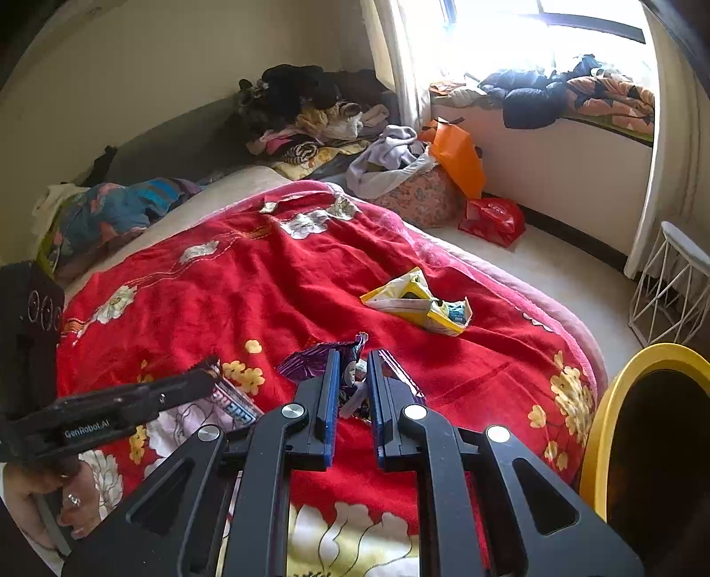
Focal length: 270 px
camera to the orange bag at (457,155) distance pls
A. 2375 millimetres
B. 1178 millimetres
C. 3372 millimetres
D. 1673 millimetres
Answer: B
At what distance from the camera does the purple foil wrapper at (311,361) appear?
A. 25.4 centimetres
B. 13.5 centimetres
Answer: B
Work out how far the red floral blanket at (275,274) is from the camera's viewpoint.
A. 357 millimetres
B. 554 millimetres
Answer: A
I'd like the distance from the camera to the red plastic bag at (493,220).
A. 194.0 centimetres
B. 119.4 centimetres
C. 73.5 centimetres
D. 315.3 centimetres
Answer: B
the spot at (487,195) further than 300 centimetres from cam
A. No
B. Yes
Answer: A
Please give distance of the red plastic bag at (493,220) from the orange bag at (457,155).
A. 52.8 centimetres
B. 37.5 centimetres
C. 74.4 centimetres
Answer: B
